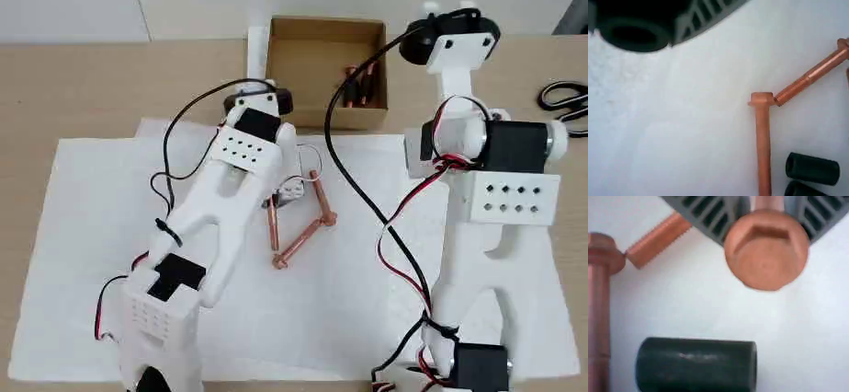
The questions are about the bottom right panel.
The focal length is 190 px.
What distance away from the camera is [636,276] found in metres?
0.15
